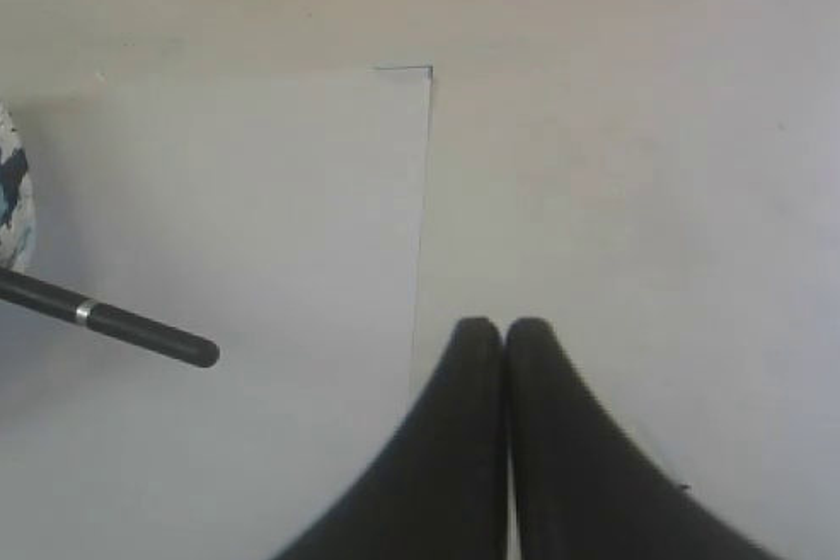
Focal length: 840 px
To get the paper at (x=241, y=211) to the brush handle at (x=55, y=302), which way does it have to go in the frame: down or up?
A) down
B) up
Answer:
A
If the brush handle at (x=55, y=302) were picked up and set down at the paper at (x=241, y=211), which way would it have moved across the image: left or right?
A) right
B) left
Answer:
A
